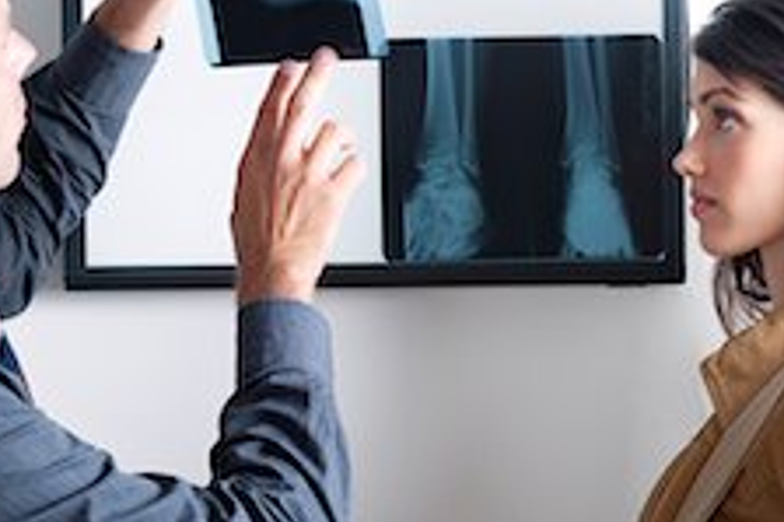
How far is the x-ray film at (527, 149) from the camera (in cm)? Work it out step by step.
Edges: (381, 184), (675, 184)
True span ≈ 25.3 cm
Span in the image = 675 − 381 = 294 px
Focal length ≈ 1820 px
Distance from the camera = focal length × true span / span in the image = 1820 × 25.3 / 294 = 156.6 cm
